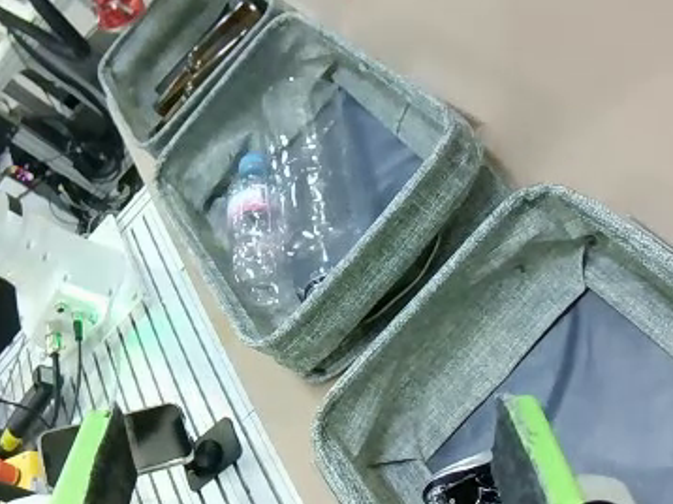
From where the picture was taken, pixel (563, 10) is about 558 mm away.
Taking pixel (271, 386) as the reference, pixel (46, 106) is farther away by 1828 mm.
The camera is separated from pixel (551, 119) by 518 mm.
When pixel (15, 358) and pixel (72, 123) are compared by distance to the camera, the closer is pixel (15, 358).
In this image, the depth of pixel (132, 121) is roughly 831 mm.
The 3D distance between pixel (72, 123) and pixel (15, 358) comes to 1555 mm.
